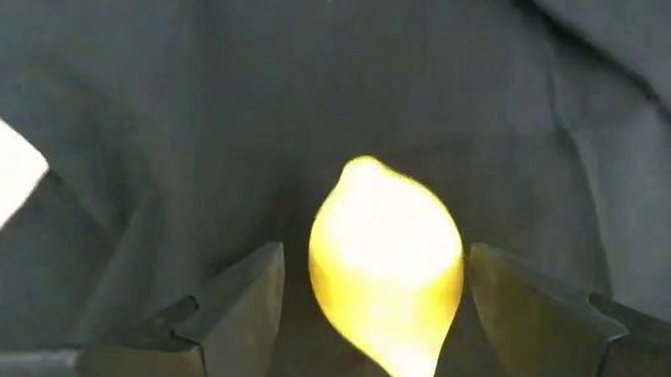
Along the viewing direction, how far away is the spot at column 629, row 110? 0.129 m.
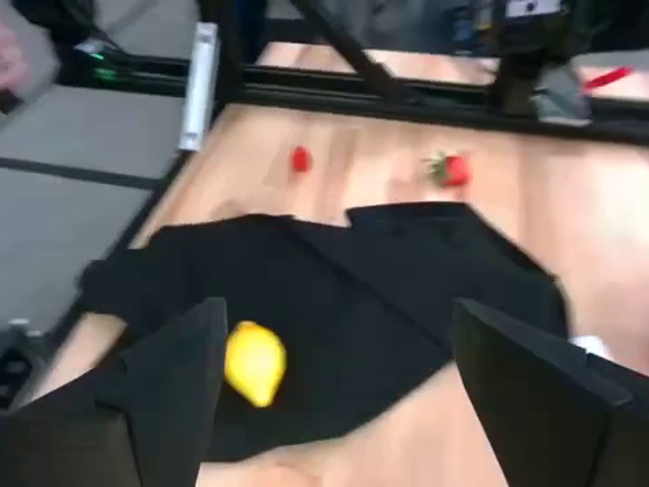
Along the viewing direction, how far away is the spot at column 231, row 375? 0.309 m.
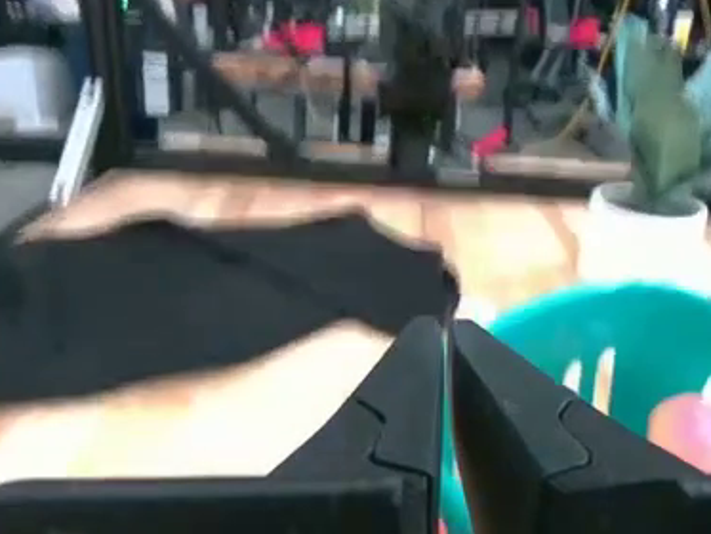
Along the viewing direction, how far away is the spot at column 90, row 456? 0.328 m.
